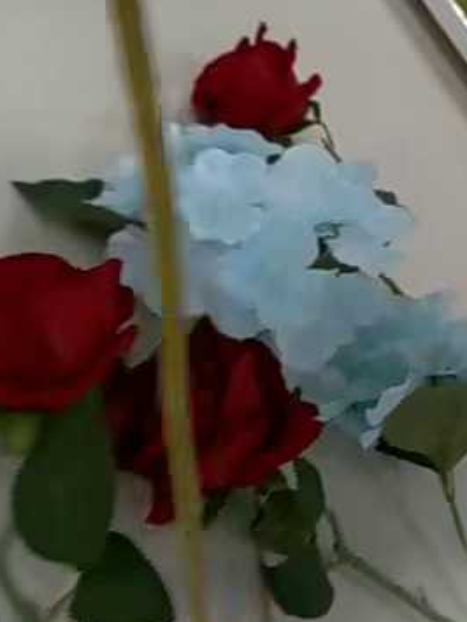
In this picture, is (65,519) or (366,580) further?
(366,580)

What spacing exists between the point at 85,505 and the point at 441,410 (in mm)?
176

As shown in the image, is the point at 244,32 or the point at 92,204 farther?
the point at 244,32

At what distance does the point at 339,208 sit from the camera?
32.7cm

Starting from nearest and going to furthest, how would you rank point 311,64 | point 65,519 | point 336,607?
point 65,519, point 336,607, point 311,64

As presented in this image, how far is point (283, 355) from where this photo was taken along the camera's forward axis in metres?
0.30

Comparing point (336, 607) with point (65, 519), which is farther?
point (336, 607)

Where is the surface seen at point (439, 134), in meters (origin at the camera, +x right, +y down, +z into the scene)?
(0.182, -0.155, 0.581)

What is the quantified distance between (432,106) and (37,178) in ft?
1.25

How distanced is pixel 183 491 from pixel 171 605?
5.1cm

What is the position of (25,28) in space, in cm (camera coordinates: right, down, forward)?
(-11.9, -16.1, 38.6)

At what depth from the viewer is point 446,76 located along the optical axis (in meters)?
0.62

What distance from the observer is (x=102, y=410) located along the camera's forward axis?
27.5 cm

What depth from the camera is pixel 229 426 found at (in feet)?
0.98

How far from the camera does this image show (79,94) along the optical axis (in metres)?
0.39

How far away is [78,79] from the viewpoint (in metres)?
0.39

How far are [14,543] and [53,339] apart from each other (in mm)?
90

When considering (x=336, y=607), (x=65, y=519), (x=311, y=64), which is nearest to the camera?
(x=65, y=519)

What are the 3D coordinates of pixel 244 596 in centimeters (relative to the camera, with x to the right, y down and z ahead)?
(0.6, 13.4, 34.6)

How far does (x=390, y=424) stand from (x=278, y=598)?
96 mm

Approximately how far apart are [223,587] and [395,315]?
0.16 metres

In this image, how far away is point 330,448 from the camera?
0.40 metres

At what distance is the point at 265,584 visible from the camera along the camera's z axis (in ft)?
1.16
